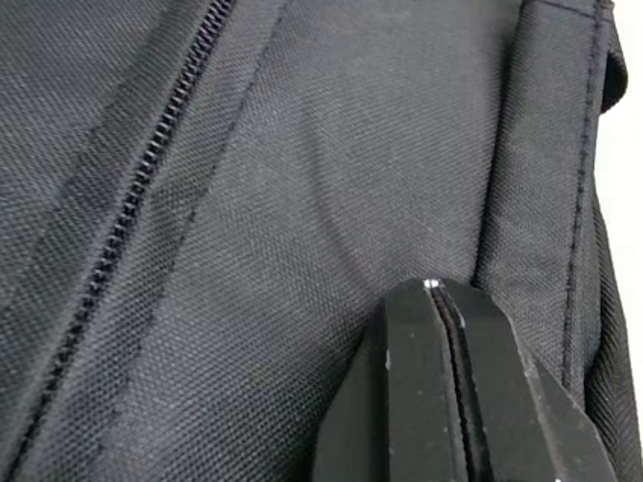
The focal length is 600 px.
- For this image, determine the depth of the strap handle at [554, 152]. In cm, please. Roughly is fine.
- I'd say 12 cm.
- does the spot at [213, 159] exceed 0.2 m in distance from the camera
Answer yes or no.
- No
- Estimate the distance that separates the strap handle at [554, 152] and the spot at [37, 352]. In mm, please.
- 96 mm or so.
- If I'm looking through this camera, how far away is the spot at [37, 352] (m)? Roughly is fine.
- That's 0.07 m.
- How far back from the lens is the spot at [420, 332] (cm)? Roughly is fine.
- The depth is 7 cm.
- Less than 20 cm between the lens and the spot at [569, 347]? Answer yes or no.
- Yes
